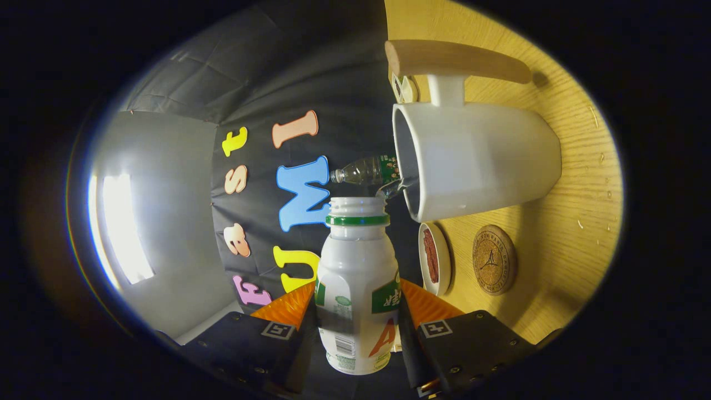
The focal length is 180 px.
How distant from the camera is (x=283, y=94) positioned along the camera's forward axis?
733 millimetres

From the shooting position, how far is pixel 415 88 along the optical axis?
0.268m

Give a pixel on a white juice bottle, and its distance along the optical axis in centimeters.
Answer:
(358, 277), 9.0 centimeters

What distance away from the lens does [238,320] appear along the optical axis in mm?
57

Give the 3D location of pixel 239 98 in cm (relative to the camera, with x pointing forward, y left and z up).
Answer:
(68.4, 69.5, 71.7)

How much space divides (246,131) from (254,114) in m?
0.136

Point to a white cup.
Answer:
(477,161)

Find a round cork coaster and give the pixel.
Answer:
(494,259)

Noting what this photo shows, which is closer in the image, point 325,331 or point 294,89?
point 325,331

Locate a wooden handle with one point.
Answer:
[455,60]

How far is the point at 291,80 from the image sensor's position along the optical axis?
65.6 centimetres

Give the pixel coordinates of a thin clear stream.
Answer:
[391, 189]

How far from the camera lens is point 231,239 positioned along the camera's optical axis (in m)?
0.951

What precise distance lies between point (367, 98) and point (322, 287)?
0.903 m

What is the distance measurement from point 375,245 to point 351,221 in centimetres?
2.0

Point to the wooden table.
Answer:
[572, 222]

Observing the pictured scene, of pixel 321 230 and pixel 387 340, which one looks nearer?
pixel 387 340

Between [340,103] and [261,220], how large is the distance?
801mm

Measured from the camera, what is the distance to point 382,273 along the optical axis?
9.4 centimetres

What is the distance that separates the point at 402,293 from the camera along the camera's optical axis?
0.355 ft

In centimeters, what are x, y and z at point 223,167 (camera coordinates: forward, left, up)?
(94.5, 92.5, 30.6)

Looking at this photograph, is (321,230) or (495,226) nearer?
(495,226)

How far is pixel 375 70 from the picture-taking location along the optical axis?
65.7 cm
